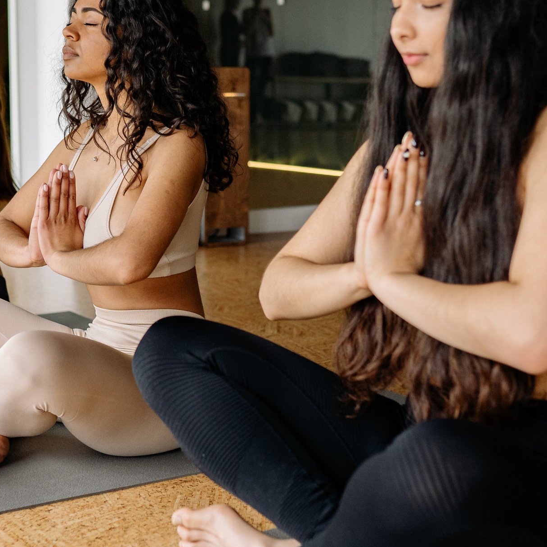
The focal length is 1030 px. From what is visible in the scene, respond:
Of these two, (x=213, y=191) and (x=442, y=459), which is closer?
(x=442, y=459)

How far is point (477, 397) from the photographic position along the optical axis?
1.33 m

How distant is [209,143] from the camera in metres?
2.06

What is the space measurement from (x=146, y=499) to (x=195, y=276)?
17.4 inches

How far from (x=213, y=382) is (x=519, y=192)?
1.66 ft

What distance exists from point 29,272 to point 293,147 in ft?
6.67

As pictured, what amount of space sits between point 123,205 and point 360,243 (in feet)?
2.57

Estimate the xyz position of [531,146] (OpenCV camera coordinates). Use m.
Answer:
(0.32, -0.16, 1.29)

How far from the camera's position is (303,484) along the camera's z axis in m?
1.42

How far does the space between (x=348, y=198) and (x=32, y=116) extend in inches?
158

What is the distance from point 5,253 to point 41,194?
205 mm

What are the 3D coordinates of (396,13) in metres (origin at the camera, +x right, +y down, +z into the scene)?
(0.16, -0.34, 1.36)

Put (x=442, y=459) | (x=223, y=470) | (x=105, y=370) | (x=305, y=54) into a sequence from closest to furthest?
(x=442, y=459), (x=223, y=470), (x=105, y=370), (x=305, y=54)

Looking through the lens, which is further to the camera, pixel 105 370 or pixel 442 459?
pixel 105 370

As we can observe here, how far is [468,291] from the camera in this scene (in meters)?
1.27

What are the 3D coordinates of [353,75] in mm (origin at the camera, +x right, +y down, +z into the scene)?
(476, -1175, 6122)

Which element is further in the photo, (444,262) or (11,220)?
(11,220)

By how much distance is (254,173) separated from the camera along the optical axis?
19.2 ft

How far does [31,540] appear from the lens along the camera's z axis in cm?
171

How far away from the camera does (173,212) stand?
194 cm

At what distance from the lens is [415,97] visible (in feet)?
4.80

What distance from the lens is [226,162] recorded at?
2.14 metres

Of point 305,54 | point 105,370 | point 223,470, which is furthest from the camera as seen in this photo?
point 305,54
